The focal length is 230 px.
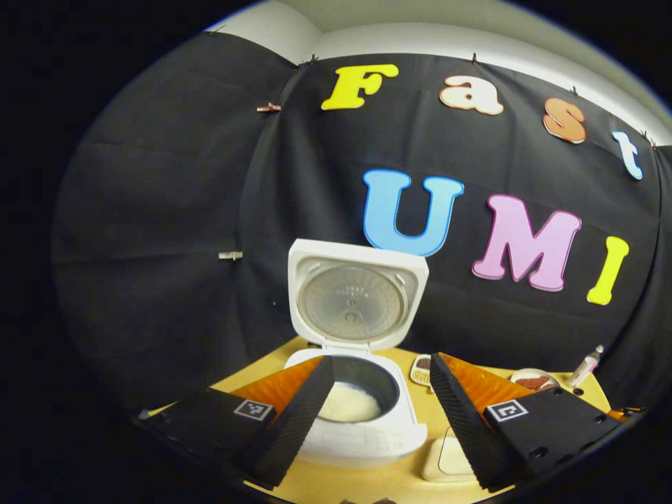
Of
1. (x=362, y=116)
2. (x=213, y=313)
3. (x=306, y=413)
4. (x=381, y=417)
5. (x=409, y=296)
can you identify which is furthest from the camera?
(x=213, y=313)

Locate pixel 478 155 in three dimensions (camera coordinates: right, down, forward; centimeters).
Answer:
(42.9, -35.7, 53.9)

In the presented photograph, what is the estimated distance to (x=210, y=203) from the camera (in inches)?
28.39

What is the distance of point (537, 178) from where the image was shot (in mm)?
446

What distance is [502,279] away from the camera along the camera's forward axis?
1.765 feet

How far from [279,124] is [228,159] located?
0.889 ft

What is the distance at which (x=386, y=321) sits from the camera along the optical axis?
40.5cm

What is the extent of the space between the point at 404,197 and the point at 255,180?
57.8 cm

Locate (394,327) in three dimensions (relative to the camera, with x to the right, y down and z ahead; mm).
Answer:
(110, 170, 405)

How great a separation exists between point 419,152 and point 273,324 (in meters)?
0.940

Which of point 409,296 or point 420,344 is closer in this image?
point 409,296

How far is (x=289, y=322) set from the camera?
2.852 ft

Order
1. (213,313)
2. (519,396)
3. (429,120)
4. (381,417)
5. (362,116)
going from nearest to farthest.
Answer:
1. (519,396)
2. (381,417)
3. (429,120)
4. (362,116)
5. (213,313)

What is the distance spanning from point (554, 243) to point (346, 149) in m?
0.795

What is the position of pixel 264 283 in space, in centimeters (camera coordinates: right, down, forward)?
(-29.6, 14.4, 88.2)

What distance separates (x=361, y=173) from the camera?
71.6cm

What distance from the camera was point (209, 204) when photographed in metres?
0.720

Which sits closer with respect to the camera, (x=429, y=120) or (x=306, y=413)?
(x=306, y=413)

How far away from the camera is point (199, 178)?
65.5 centimetres

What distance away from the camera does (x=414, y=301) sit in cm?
37.2

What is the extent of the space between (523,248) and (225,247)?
3.429ft

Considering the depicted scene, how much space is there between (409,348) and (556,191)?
0.799 metres

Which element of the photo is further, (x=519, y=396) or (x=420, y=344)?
(x=420, y=344)
